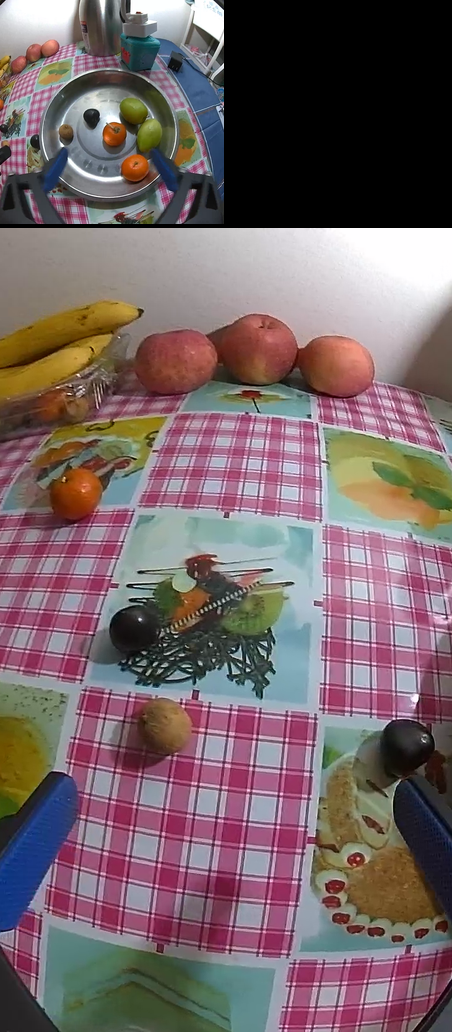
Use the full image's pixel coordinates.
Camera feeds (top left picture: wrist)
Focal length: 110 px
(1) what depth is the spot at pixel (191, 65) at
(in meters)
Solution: About 0.287 m
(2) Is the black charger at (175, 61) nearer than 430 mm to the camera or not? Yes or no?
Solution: Yes
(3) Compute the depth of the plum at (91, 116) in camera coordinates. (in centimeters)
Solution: About 17.1 cm
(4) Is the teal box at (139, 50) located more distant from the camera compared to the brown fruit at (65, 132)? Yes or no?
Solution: Yes
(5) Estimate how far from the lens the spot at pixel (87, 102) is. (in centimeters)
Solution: About 20.8 cm
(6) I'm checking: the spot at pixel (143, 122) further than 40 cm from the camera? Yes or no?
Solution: No
